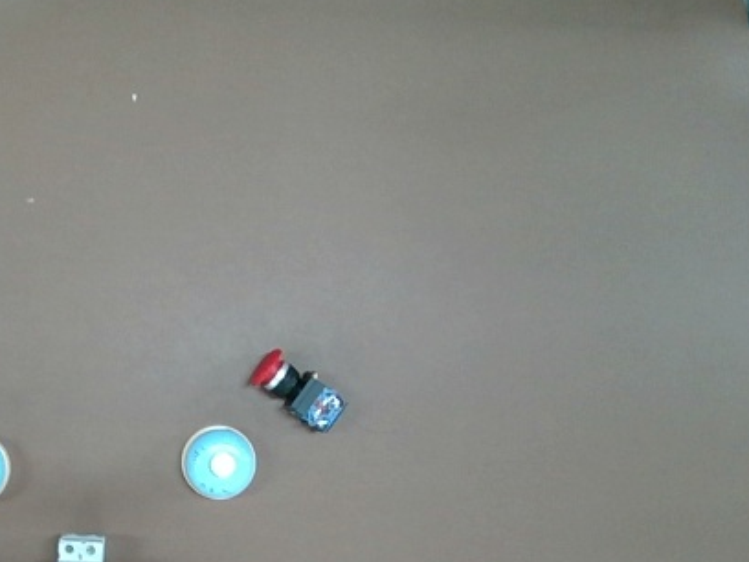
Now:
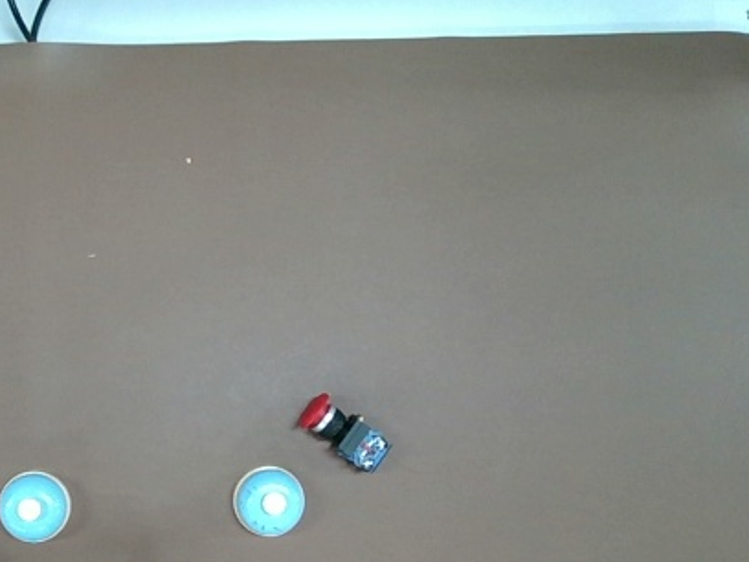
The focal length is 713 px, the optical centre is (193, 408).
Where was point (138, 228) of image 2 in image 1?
[79, 171]
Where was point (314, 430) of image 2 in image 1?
[267, 388]
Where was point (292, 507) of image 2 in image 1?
[243, 469]
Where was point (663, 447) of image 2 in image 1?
[626, 405]
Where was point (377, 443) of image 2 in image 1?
[332, 401]
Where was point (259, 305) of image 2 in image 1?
[209, 255]
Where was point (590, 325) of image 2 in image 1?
[555, 279]
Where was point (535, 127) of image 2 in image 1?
[503, 66]
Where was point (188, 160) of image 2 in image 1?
[133, 97]
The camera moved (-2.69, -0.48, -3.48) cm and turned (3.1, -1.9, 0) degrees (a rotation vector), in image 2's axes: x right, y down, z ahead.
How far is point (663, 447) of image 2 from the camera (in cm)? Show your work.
Match in image 1: (626, 405)
Lens distortion: small
Without the rotation = (626, 405) rotated by (-3.1, 1.9, 0) degrees = (660, 444)
Disparity in x = 660 - 663 = -3 px, too small to triangulate
Depth ≈ 67.0 cm
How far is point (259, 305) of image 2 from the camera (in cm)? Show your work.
Match in image 1: (209, 255)
Lens distortion: small
Without the rotation = (209, 255) rotated by (-3.1, 1.9, 0) degrees = (232, 295)
Disparity in x = 232 - 259 = -27 px
Pixels from centre = 232 - 193 = 39 px
Depth = (focal length * move right - pixels from centre * move ahead) / disparity = (713 * (-2.69) - 39 * (-3.48)) / (-27) = (-1917.97 - (-135.72)) / (-27) = -1782.25 / (-27) = 66.0 cm
